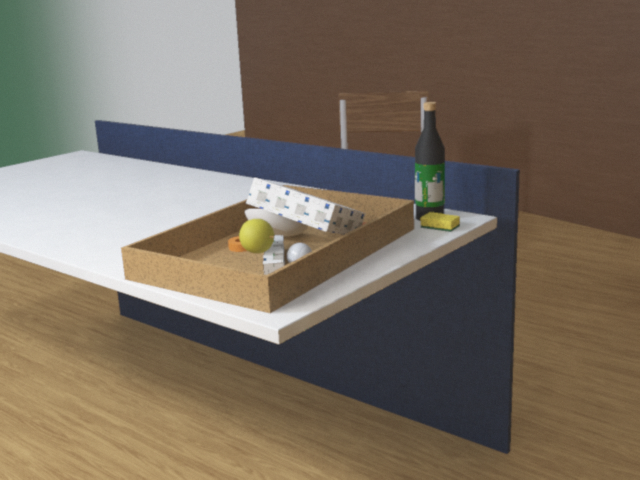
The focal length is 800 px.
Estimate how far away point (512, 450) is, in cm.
237.2
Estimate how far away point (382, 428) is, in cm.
252.1
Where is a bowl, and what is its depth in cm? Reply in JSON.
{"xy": [278, 222], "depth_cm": 188.0}
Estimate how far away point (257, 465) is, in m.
2.358
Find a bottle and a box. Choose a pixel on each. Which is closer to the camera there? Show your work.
Bottle: pixel (429, 167), depth: about 200.6 cm
Box: pixel (304, 207), depth: about 172.8 cm
Comparison: 172.8 < 200.6
Closer: box
